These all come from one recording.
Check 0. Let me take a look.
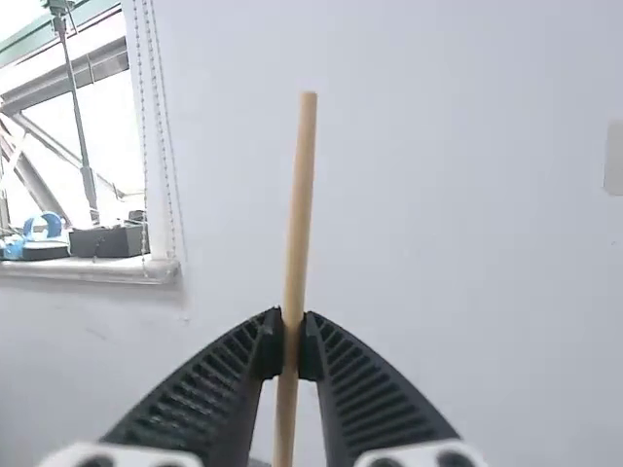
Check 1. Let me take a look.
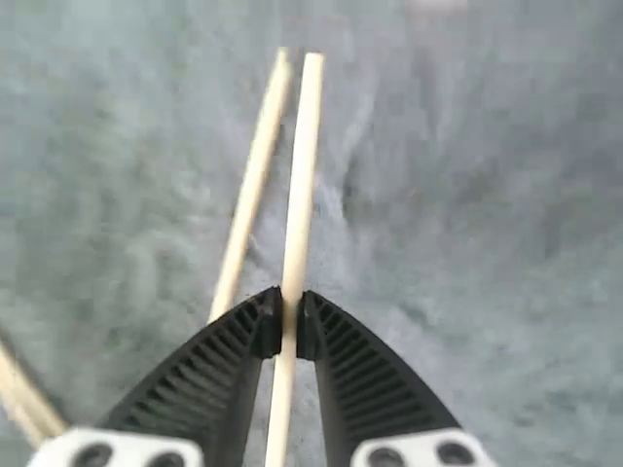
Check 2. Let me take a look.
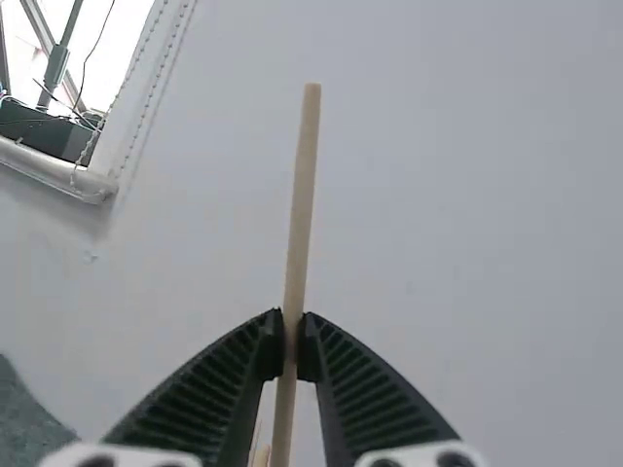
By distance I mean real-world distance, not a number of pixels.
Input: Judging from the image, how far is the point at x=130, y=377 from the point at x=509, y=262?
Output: 360 mm.
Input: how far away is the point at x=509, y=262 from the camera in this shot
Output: 311 mm.
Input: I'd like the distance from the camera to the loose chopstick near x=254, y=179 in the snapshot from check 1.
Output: 177 mm.
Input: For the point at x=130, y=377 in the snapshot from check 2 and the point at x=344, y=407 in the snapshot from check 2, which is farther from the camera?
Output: The point at x=130, y=377 in the snapshot from check 2.
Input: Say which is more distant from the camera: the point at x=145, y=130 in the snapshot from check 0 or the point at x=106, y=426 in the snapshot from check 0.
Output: The point at x=106, y=426 in the snapshot from check 0.
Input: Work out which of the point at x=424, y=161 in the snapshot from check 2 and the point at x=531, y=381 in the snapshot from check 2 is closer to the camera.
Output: The point at x=531, y=381 in the snapshot from check 2.
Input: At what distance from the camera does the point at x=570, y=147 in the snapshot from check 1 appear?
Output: 164 mm.
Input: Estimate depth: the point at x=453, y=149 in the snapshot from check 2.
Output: 337 mm.
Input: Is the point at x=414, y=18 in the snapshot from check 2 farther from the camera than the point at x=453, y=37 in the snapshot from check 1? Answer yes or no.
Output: Yes.
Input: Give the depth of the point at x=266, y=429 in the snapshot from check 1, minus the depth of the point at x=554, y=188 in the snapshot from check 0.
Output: -176 mm.
